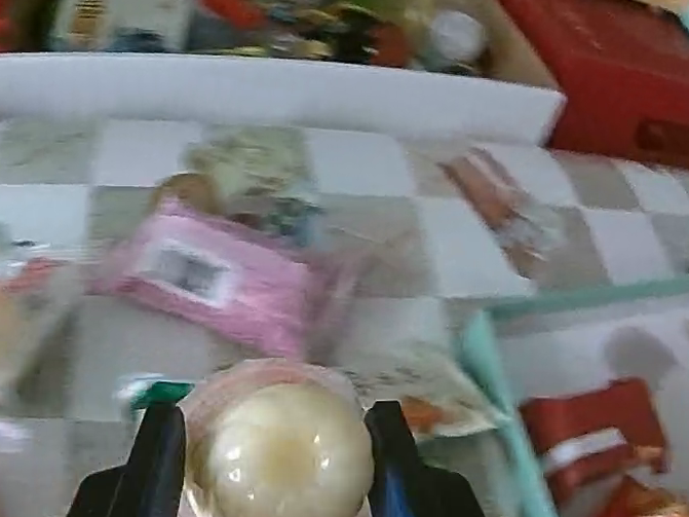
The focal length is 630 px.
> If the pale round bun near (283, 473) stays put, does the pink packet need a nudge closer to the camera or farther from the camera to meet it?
closer
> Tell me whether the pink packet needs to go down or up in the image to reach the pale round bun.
down
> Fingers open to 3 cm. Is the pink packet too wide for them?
yes
